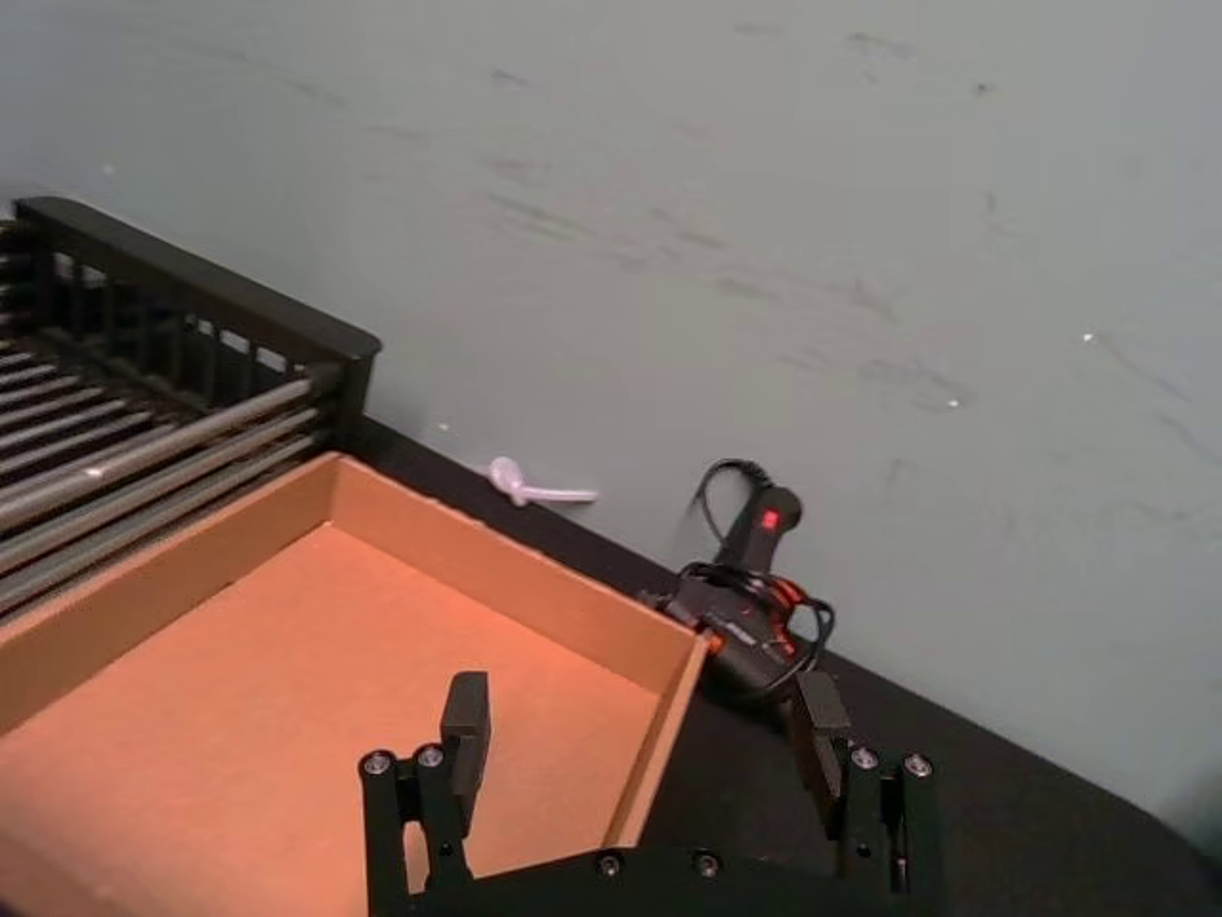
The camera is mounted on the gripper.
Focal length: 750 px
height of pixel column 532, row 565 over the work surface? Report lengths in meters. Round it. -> 0.03 metres
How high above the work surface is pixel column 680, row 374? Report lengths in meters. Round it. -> 0.11 metres
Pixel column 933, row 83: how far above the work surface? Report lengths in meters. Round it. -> 0.28 metres
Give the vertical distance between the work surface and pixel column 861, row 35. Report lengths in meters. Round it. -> 0.28 metres
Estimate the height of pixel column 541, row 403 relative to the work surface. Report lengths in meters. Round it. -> 0.06 metres
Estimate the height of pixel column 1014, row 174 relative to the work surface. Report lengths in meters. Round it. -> 0.25 metres
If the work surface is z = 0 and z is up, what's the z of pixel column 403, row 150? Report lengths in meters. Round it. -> 0.16 metres
